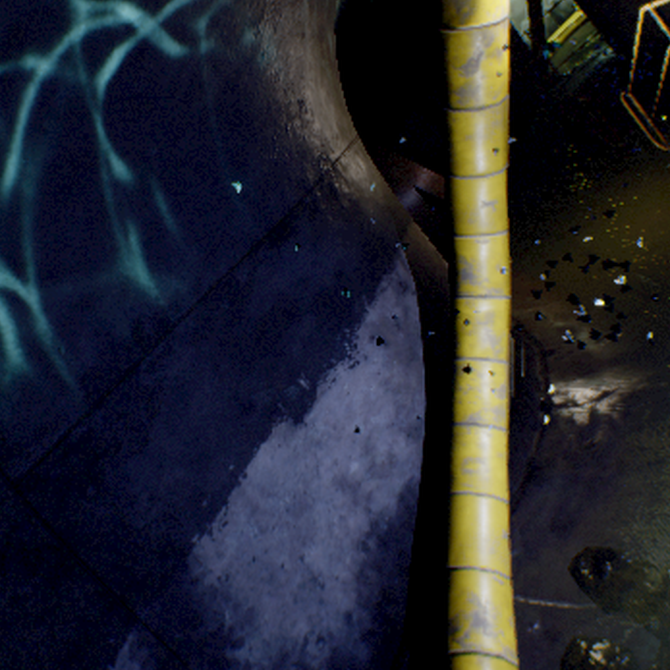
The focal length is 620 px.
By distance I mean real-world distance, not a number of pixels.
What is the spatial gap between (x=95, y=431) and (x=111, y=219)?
116 cm

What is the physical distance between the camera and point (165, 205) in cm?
357

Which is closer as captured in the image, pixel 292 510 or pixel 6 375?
pixel 6 375

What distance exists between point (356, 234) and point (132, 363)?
83.9 inches

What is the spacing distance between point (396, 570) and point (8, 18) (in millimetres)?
3923

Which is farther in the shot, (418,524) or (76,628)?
(418,524)

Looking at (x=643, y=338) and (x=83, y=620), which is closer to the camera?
(x=83, y=620)

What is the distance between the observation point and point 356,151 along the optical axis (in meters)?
5.39

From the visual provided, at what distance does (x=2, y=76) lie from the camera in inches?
94.6

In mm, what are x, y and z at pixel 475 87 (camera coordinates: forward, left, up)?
(3900, -872, 1570)

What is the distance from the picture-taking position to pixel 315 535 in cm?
404

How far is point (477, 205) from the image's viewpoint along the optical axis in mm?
4356

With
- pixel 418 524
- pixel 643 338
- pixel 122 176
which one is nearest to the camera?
pixel 122 176

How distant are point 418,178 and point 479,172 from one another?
398 centimetres

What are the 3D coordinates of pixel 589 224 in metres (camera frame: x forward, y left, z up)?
(9.01, -3.53, 1.59)

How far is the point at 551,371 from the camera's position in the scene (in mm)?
5953

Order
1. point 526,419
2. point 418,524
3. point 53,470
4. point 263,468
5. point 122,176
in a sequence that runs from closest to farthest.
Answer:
1. point 53,470
2. point 122,176
3. point 263,468
4. point 418,524
5. point 526,419

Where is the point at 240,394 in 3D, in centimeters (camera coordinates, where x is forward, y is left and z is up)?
(392, 62, -37)

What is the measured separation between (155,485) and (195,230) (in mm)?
1538

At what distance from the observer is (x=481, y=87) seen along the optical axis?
3909 millimetres

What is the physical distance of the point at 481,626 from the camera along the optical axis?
3.79 metres

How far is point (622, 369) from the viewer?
5737 mm

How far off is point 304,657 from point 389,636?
67 centimetres
